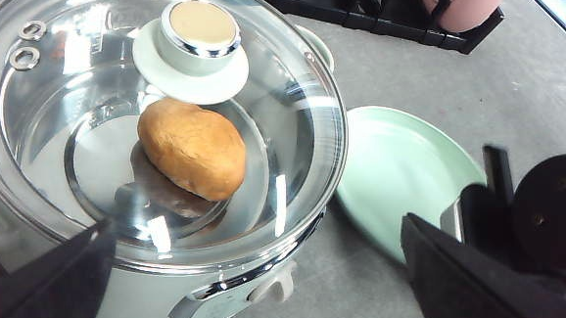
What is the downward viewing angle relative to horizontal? 52 deg
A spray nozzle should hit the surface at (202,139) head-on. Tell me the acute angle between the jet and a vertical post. 10 deg
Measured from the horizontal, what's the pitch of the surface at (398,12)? 1 deg
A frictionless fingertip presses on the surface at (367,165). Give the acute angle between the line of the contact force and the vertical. 2 deg
